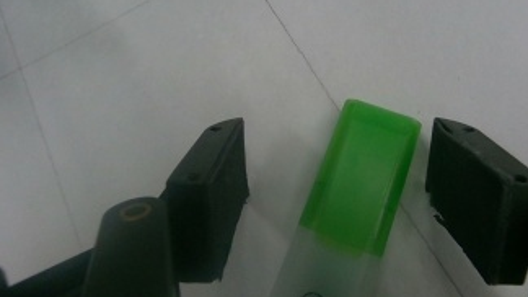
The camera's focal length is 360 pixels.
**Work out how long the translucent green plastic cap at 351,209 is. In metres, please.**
I'd put the translucent green plastic cap at 351,209 at 0.038 m.

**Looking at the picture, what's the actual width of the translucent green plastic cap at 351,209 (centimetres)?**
I'd estimate 2.2 cm.

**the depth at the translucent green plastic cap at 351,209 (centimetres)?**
Maybe 9.1 cm.

